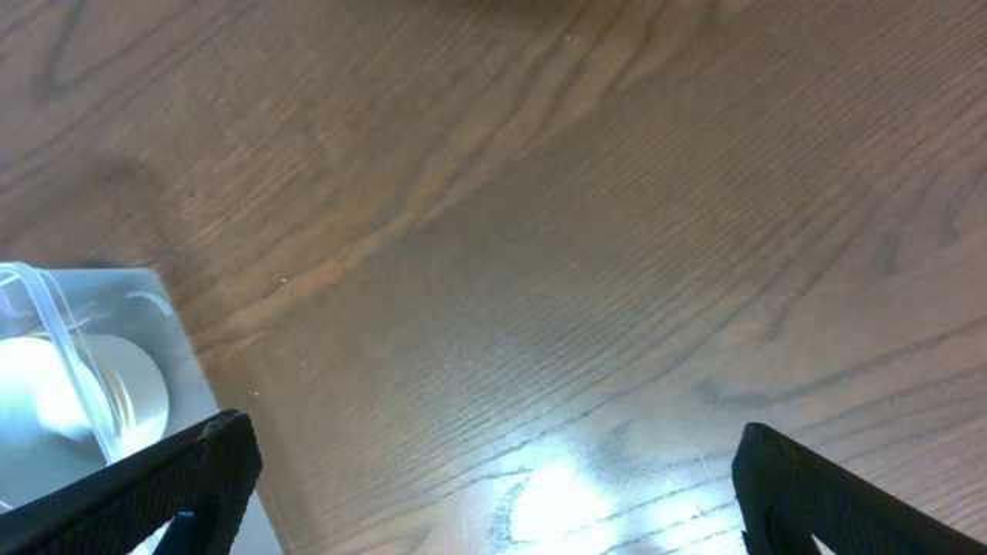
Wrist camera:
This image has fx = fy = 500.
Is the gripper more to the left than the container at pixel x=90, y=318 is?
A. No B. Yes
A. No
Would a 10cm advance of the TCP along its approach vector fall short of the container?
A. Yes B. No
A. Yes
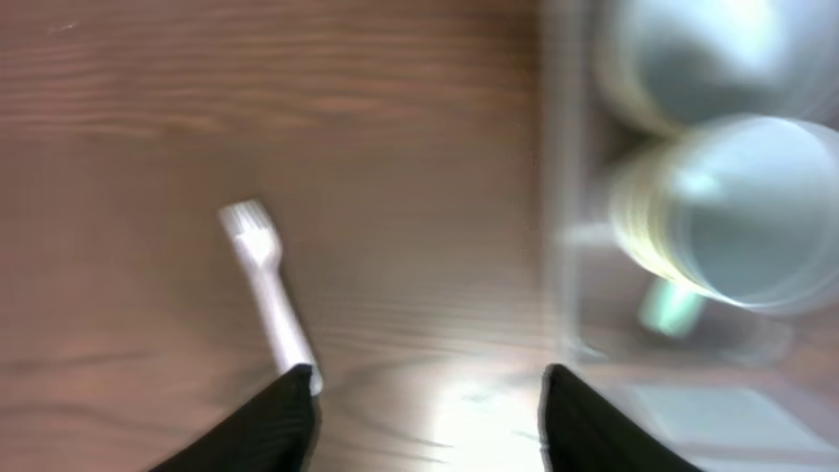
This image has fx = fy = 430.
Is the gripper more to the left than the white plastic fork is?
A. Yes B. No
B. No
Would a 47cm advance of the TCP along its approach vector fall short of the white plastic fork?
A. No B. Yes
A. No
